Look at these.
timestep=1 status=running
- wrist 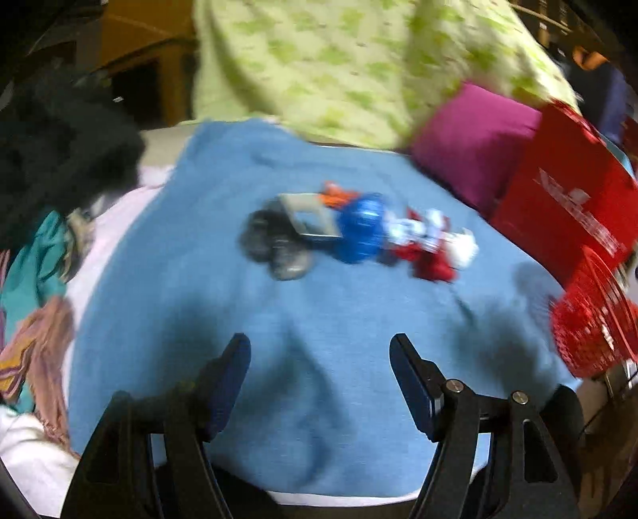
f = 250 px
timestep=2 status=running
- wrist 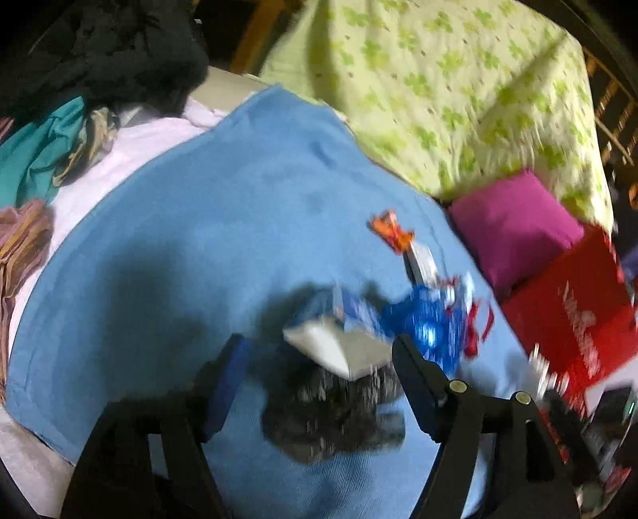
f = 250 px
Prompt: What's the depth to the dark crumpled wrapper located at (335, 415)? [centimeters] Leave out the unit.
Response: 12.9

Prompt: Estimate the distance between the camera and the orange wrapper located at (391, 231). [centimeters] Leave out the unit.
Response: 36.4

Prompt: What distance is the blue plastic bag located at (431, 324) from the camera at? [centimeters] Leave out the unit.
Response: 21.3

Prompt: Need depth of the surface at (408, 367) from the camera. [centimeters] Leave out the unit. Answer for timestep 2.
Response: 8.8

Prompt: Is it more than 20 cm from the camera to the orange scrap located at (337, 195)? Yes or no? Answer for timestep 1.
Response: yes

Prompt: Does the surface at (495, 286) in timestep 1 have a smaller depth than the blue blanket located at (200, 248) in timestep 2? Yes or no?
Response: no

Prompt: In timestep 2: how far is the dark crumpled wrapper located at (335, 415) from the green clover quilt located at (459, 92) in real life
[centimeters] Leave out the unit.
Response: 110.4

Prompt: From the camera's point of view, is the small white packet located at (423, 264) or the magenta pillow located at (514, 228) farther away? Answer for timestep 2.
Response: magenta pillow

